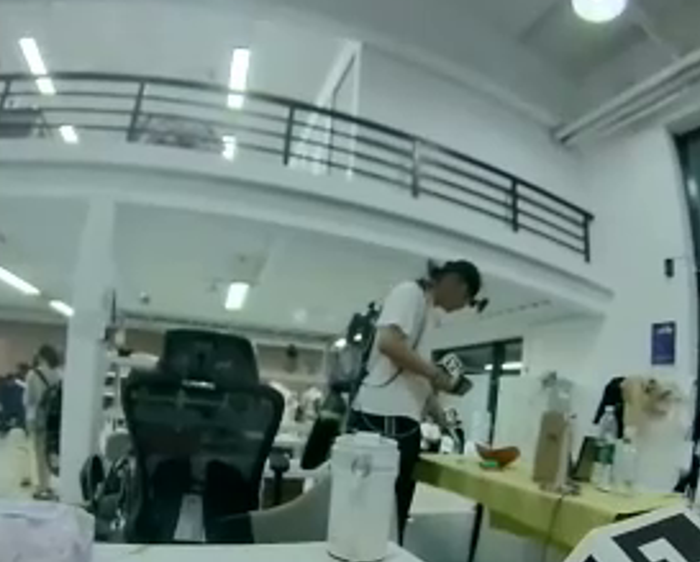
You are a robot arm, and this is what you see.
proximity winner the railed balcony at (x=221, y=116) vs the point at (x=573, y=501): point at (x=573, y=501)
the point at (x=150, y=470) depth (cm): 100
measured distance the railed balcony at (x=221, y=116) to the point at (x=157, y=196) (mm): 1142
